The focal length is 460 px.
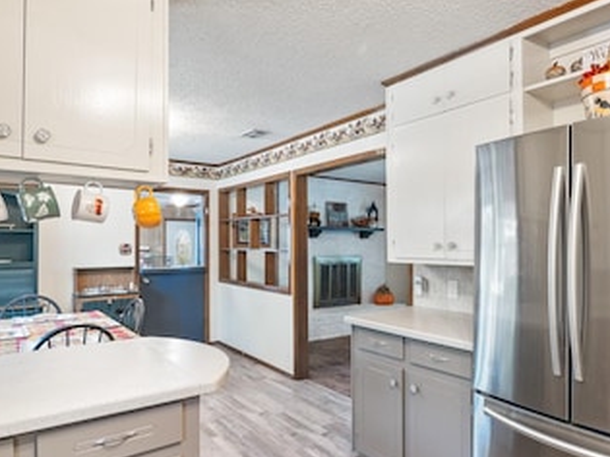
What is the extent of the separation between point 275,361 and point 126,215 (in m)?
2.43

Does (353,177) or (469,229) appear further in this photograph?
(353,177)

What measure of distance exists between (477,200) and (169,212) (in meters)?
5.01

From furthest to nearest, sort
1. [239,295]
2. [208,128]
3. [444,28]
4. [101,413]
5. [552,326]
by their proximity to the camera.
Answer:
[239,295] > [208,128] > [444,28] > [552,326] > [101,413]

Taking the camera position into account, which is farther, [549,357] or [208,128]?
[208,128]

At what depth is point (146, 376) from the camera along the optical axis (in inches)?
57.4

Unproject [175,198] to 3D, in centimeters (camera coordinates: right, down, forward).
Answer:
(-168, -37, 622)

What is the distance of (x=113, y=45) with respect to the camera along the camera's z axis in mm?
1722

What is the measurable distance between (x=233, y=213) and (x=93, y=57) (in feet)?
14.0

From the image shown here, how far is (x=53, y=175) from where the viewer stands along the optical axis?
166cm

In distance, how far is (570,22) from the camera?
207 centimetres

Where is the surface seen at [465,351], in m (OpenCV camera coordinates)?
(0.74, 0.57, 2.03)

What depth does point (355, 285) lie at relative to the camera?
6507 millimetres

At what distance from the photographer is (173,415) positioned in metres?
1.36

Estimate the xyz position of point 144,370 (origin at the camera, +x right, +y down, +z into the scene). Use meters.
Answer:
(-0.52, 0.47, 1.53)

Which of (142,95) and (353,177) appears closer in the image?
(142,95)

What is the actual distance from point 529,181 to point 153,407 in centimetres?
147

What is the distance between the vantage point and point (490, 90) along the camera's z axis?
2.33 meters

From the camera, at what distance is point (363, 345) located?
8.80 feet

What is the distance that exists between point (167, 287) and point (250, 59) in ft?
12.2

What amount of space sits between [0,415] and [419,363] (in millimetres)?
1758

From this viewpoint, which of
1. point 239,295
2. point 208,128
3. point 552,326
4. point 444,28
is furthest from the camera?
point 239,295

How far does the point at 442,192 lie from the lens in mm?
2558
